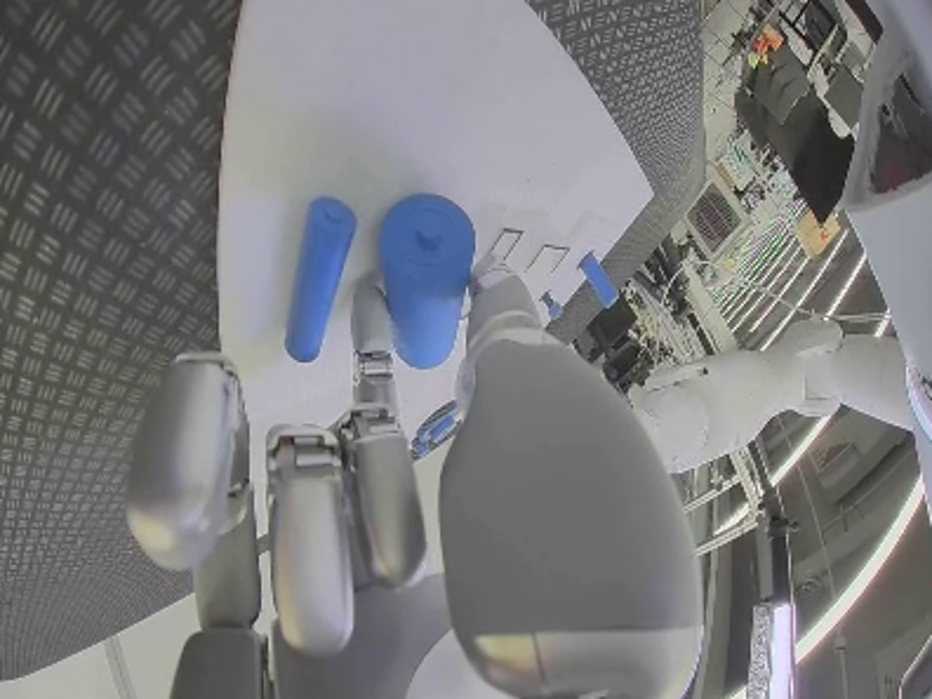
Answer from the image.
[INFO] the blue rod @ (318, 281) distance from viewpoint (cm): 9
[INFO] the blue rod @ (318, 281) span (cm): 5
